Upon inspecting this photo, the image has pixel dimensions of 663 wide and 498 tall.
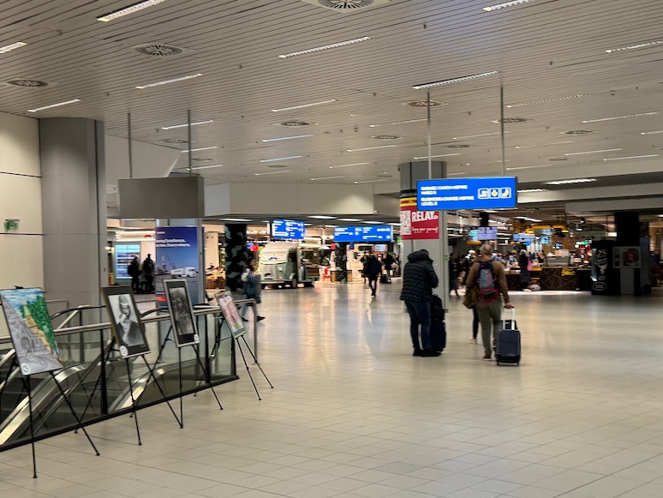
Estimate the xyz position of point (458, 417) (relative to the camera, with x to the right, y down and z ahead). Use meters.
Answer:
(1.21, 1.59, 7.88)

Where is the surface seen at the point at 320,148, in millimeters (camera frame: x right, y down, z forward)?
(-215, -2220, 18963)

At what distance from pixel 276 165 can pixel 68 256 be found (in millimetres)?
8919

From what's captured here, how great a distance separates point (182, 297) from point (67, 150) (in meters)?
6.25

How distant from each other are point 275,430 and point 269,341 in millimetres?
7622

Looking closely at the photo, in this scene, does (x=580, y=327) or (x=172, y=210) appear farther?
(x=580, y=327)

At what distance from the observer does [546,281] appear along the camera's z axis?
33.8 m

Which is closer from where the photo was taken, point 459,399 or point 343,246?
point 459,399

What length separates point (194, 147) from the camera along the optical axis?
1831 cm

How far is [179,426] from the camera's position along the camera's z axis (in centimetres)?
801

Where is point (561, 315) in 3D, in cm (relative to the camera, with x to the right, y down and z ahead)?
(560, 161, 2017)

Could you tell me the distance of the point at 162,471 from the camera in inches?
246

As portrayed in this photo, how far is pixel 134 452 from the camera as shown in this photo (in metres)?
6.95

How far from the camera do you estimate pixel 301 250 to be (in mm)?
39849

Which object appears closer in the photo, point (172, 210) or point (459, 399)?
point (459, 399)

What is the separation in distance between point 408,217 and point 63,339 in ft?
41.4

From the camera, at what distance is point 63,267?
14182 mm

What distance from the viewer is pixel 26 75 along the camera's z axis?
36.4 feet

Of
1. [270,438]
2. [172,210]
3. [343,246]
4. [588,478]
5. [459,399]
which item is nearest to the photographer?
[588,478]

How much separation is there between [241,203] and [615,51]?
18.0m

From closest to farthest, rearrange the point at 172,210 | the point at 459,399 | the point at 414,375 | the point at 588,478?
the point at 588,478, the point at 459,399, the point at 414,375, the point at 172,210

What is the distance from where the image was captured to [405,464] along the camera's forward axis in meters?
6.15

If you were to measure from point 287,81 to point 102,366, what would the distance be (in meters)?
5.02
